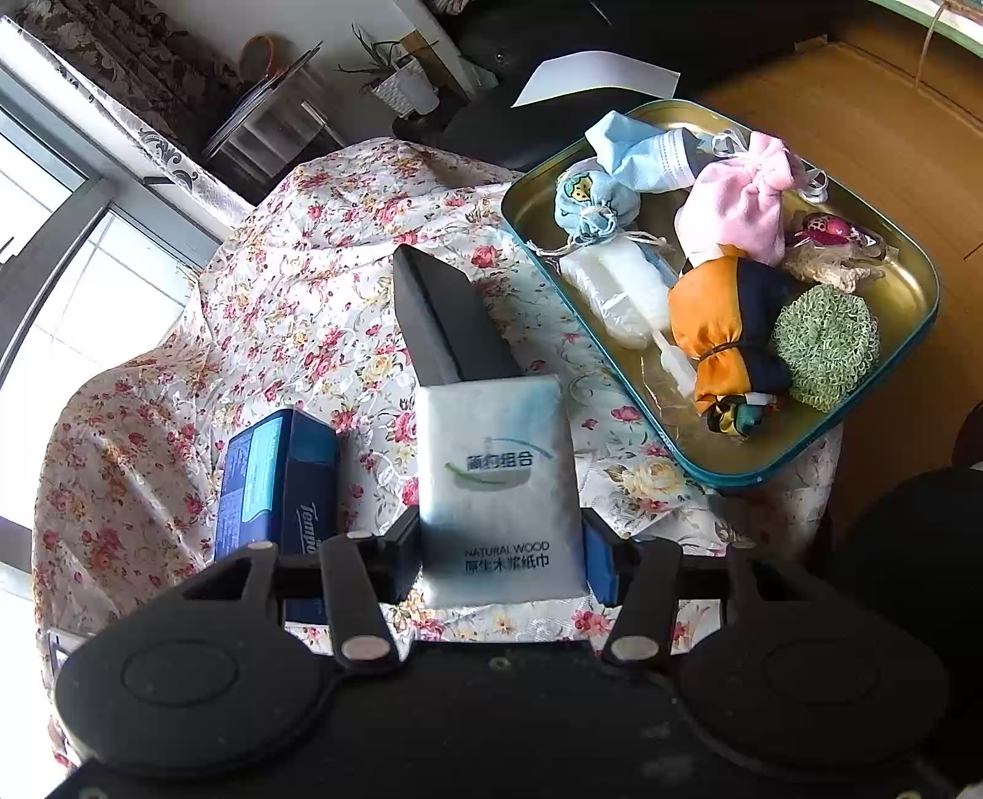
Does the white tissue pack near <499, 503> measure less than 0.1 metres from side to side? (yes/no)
Yes.
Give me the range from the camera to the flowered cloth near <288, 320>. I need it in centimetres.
46.3 centimetres.
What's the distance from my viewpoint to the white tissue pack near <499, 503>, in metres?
0.129 metres.
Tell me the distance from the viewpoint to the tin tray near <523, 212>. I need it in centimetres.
34.7 centimetres.
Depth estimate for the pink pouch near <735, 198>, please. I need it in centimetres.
20.1 centimetres.
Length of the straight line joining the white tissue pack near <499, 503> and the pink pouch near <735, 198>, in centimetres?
19.8 centimetres.
